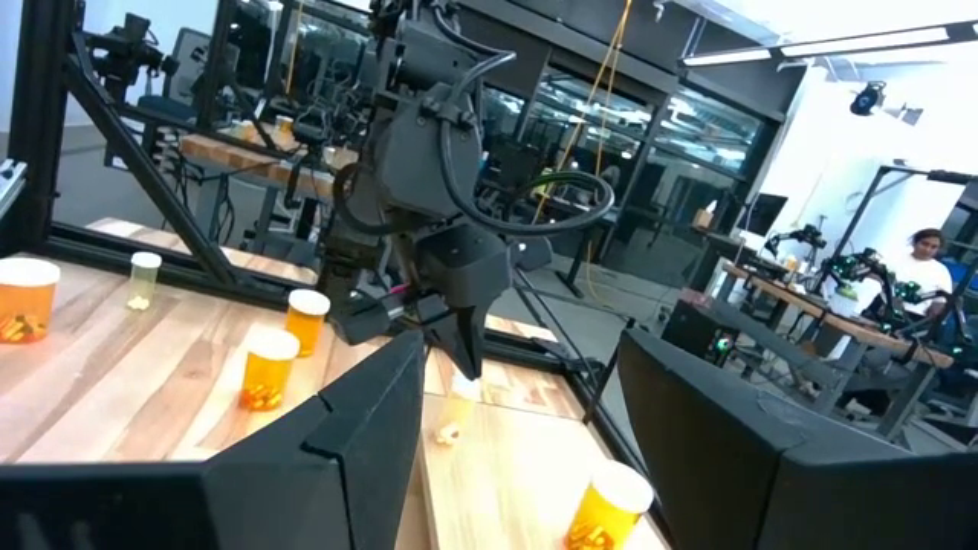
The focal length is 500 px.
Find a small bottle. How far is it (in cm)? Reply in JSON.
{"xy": [147, 262], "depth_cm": 54.5}
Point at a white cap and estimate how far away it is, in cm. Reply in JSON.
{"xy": [307, 300], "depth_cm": 57.3}
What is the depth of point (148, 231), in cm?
76.3
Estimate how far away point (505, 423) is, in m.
0.501
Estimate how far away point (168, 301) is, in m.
0.592
